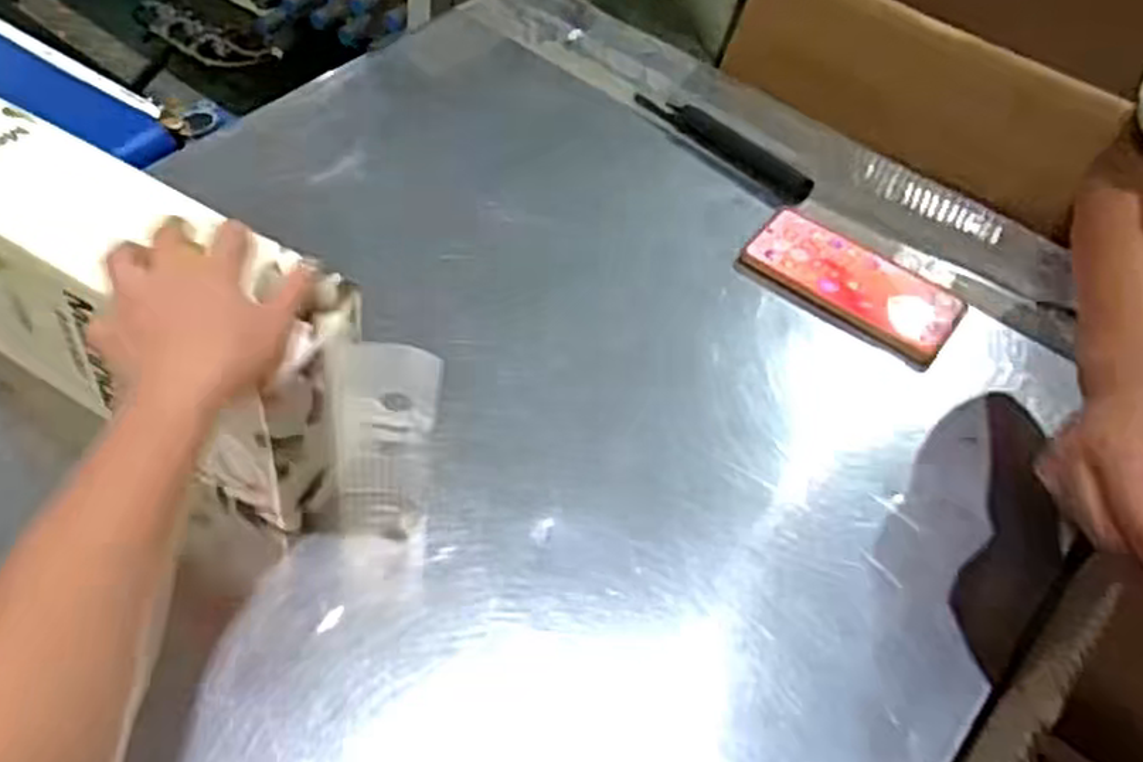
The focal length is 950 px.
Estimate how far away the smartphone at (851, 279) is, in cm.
75.6
